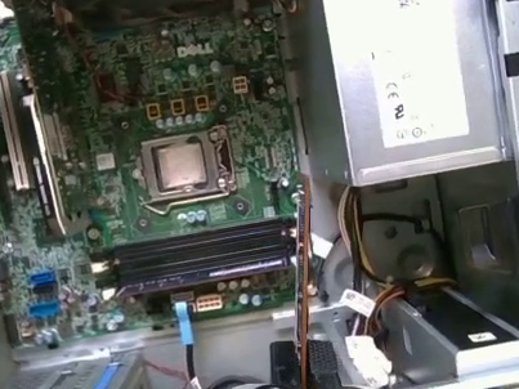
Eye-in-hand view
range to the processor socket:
383 mm.
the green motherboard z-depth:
383 mm.
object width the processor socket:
66 mm.
